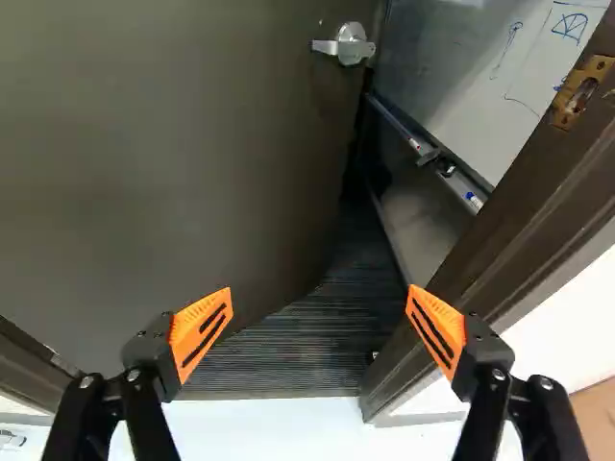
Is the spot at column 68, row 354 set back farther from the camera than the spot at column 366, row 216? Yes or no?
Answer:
no
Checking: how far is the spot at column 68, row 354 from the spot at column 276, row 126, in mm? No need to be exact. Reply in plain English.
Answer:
Between the spot at column 68, row 354 and the spot at column 276, row 126, the distance is 813 millimeters.
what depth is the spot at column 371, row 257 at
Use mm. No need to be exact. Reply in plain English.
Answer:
In camera coordinates, the spot at column 371, row 257 has a depth of 1459 millimeters.
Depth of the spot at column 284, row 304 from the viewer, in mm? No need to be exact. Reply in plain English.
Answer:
In this image, the depth of the spot at column 284, row 304 is roughly 1147 millimeters.
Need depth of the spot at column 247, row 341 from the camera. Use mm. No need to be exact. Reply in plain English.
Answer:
The range from the camera to the spot at column 247, row 341 is 1012 millimeters.
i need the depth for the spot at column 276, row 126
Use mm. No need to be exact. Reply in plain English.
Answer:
From the lens, the spot at column 276, row 126 is about 565 millimeters away.
